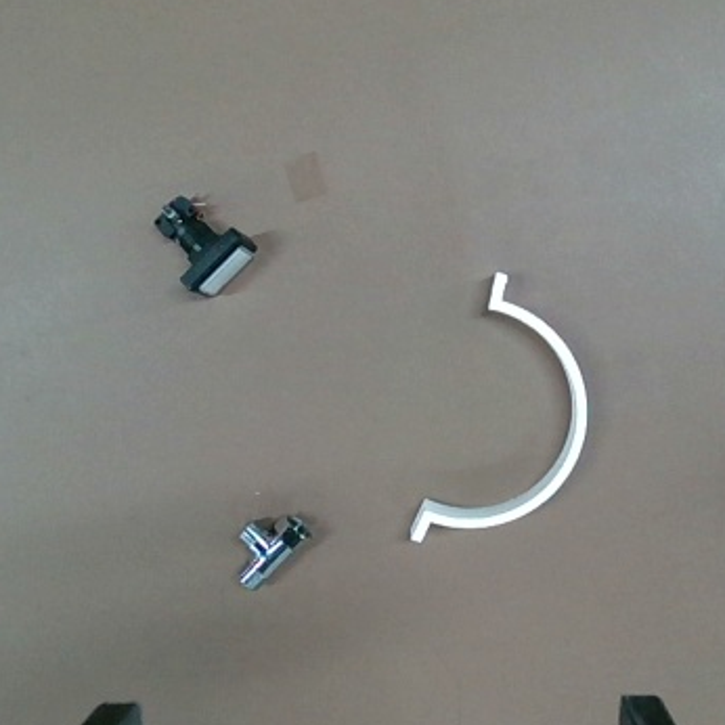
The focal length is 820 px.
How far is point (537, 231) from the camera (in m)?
0.560
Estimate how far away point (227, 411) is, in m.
0.574
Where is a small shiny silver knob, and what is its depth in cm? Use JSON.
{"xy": [269, 550], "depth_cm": 56.6}
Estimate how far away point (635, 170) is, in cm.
55.5
